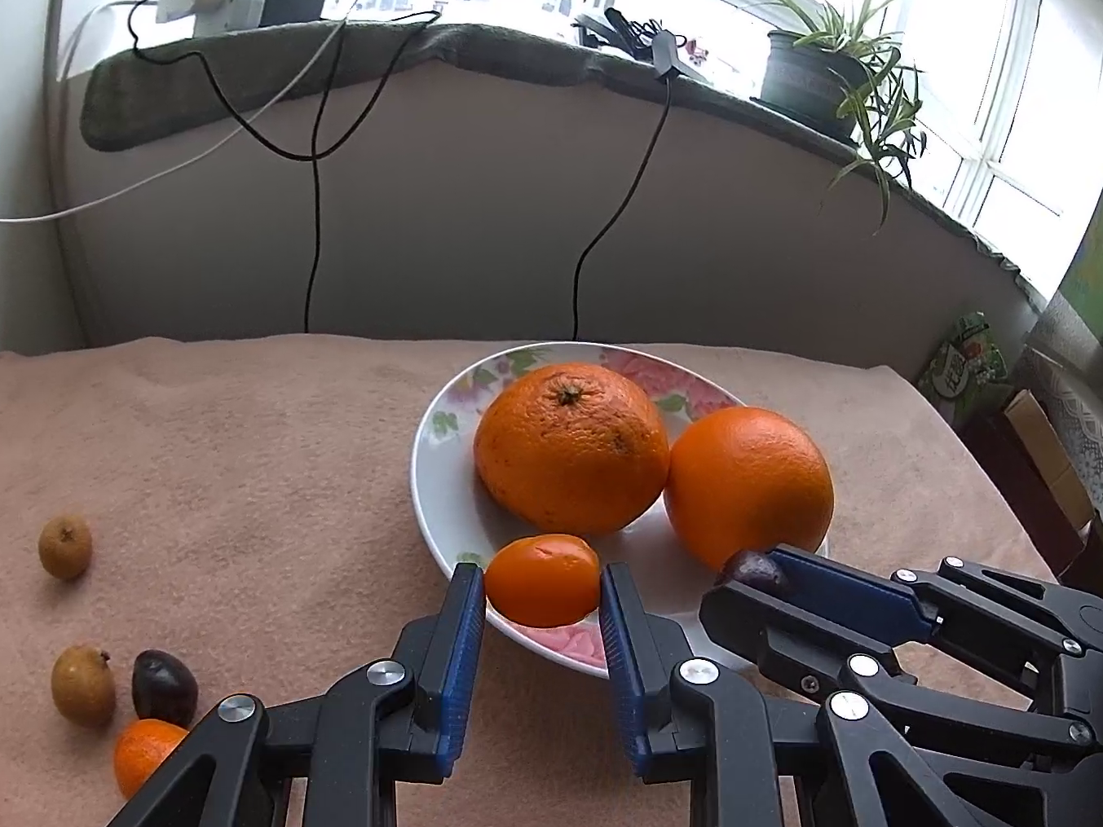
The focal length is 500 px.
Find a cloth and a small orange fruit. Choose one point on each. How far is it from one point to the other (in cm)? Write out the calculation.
Cloth: pixel (236, 478), depth ≈ 18.8 cm
Small orange fruit: pixel (544, 582), depth ≈ 11.2 cm
Gap in the image plane ≈ 13.4 cm
Depth gap = 18.8 − 11.2 = 7.6 cm
Distance = √(gap in the image plane² + depth gap²) = √(13.4² + 7.6²) = 15.4 cm
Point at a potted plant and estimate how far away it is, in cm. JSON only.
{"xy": [807, 70], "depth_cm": 37.5}
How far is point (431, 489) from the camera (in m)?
0.175
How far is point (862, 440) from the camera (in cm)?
31.5
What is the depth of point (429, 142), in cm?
32.0
